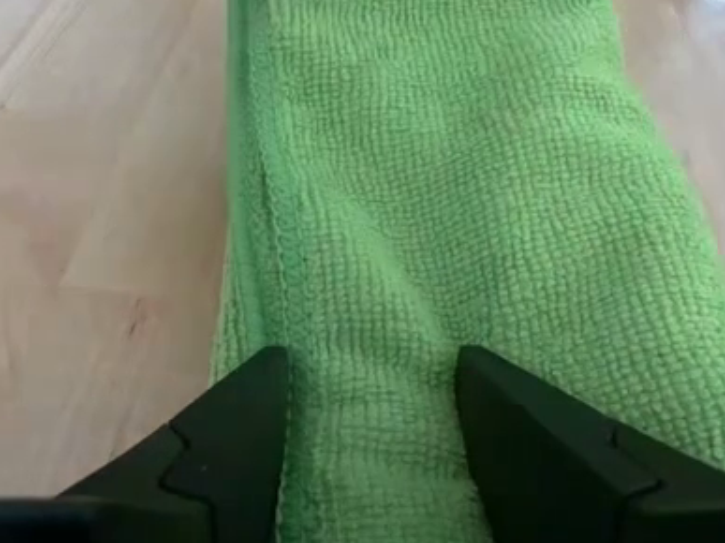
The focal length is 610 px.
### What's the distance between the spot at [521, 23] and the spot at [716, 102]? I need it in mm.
67 millimetres

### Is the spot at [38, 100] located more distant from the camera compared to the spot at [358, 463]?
Yes

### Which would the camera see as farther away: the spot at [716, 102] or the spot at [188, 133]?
The spot at [716, 102]

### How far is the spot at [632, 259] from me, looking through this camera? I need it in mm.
110 millimetres

